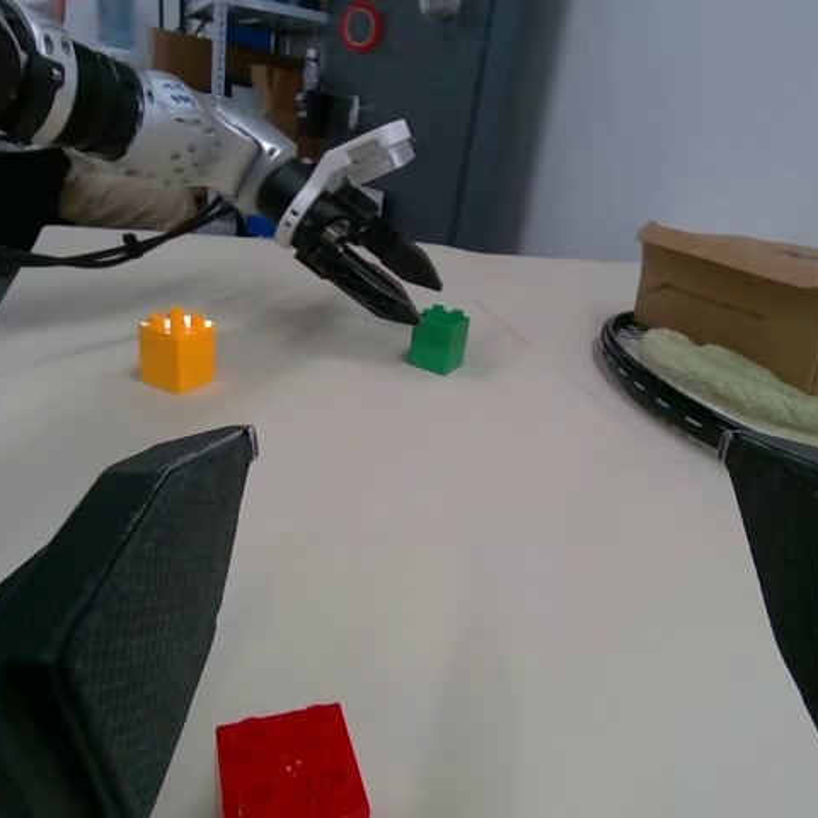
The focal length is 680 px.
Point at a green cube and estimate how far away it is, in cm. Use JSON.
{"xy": [440, 339], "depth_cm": 45.0}
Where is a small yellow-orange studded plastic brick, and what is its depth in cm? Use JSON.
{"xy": [178, 341], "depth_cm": 36.0}
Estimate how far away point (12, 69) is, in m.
0.312
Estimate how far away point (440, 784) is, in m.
0.184
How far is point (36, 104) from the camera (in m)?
0.329
